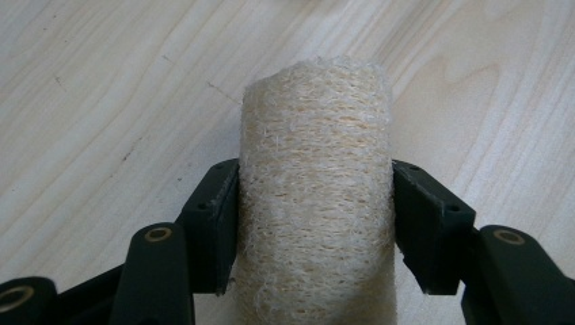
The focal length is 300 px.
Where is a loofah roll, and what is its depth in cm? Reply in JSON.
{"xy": [313, 272], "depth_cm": 6.2}
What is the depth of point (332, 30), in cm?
13.4
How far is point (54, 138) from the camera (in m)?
0.131
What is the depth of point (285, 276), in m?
0.063
